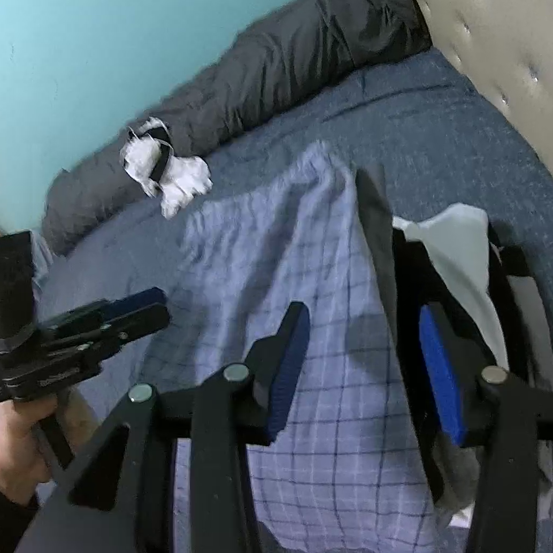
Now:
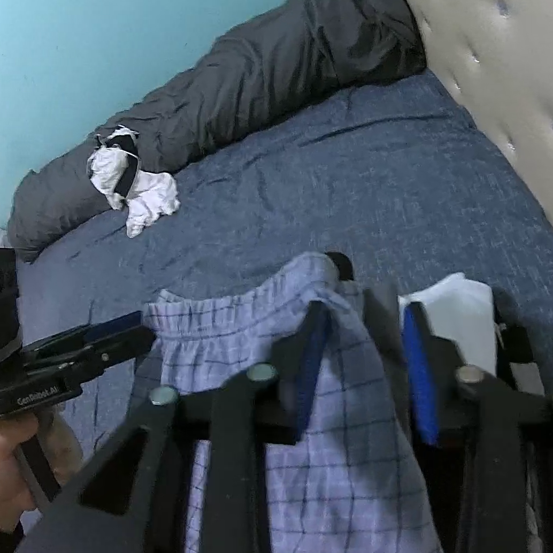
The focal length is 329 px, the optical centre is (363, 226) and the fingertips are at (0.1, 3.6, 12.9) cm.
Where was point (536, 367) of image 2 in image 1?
[533, 283]
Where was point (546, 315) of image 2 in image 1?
[542, 239]
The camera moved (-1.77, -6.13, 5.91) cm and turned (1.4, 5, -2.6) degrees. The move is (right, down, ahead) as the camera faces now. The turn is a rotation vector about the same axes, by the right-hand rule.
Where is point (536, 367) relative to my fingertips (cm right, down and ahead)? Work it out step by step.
Same point in image 1: (533, 283)
Lens distortion: too large to triangulate
Depth ≈ 26.3 cm
Right of the camera ≈ 16.5 cm
Down from the camera ≈ 13.5 cm
From the fingertips = (right, down, depth) - fingertips = (16.5, 13.5, 26.3) - (0.1, 3.6, 12.9) = (16.4, 9.9, 13.4) cm
Between the fingers? no
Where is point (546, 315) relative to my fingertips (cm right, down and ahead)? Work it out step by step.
Same point in image 1: (542, 239)
Lens distortion: too large to triangulate
Depth ≈ 30.5 cm
Right of the camera ≈ 19.7 cm
Down from the camera ≈ 9.6 cm
From the fingertips = (right, down, depth) - fingertips = (19.7, 9.6, 30.5) - (0.1, 3.6, 12.9) = (19.6, 6.0, 17.6) cm
Between the fingers? no
